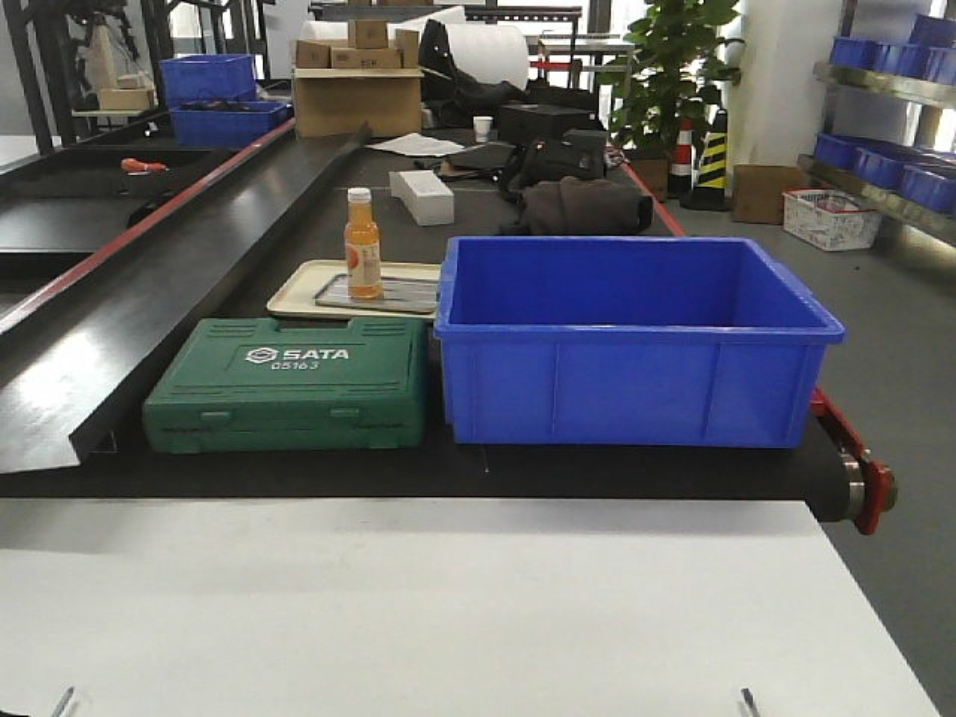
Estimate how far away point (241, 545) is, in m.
0.84
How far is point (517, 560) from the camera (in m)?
0.82
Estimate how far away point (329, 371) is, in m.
0.98
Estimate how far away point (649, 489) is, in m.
0.92
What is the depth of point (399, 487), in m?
0.92
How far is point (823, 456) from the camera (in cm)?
94.5
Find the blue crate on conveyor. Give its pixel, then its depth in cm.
(202, 124), 314.4 cm
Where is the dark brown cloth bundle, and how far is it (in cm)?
(572, 205), 157.2 cm
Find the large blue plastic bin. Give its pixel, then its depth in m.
(563, 342), 0.863 m
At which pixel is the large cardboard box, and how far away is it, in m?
(327, 102), 2.684 m
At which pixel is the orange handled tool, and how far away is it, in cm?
(135, 166), 275.2 cm
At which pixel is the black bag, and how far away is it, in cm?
(578, 153), 212.0 cm
